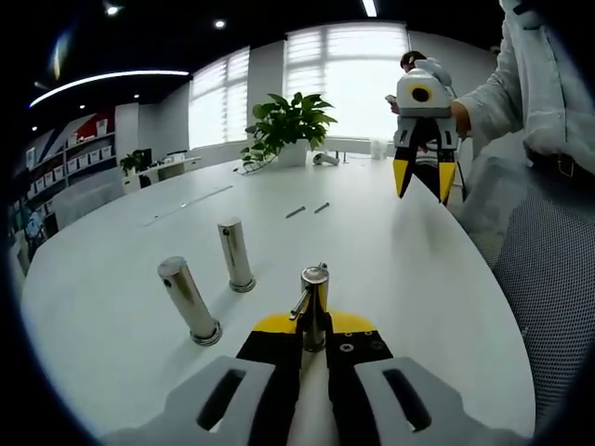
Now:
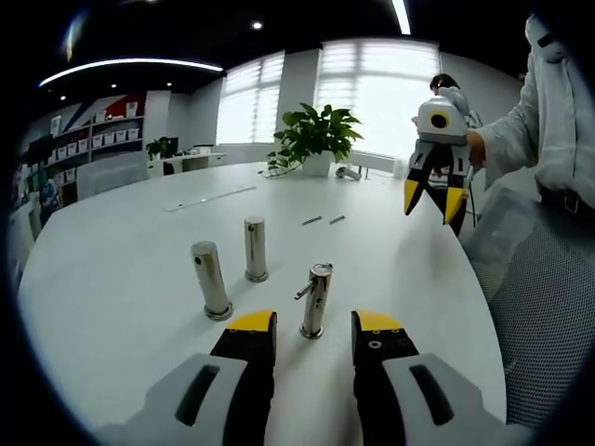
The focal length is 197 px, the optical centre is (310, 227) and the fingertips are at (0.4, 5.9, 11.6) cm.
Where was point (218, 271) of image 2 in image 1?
[194, 290]
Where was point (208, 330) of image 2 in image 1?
[198, 357]
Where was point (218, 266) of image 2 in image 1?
[192, 284]
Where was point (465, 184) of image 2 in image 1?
[455, 157]
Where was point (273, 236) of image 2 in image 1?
[256, 236]
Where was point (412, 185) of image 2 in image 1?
[401, 164]
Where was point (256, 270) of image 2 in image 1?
[240, 279]
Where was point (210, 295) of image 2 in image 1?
[192, 318]
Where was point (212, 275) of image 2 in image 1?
[188, 296]
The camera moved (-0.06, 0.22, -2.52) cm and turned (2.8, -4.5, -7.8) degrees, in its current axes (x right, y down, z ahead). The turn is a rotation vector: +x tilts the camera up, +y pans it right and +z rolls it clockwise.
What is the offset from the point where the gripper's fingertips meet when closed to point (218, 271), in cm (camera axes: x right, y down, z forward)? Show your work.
Match in image 1: (194, 290)
Lens distortion: too large to triangulate
Depth ≈ 13.0 cm
Right of the camera ≈ -6.8 cm
Down from the camera ≈ 3.2 cm
From the fingertips = (right, down, depth) − fingertips = (-6.8, 3.2, 13.0) − (0.4, 5.9, 11.6) = (-7.2, -2.7, 1.4) cm
Between the fingers? no
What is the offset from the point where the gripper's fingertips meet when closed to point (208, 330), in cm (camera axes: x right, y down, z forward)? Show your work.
Match in image 1: (198, 357)
Lens distortion: too large to triangulate
Depth ≈ 12.6 cm
Right of the camera ≈ -8.1 cm
Down from the camera ≈ 8.2 cm
From the fingertips = (right, down, depth) − fingertips = (-8.1, 8.2, 12.6) − (0.4, 5.9, 11.6) = (-8.5, 2.3, 1.0) cm
Between the fingers? no
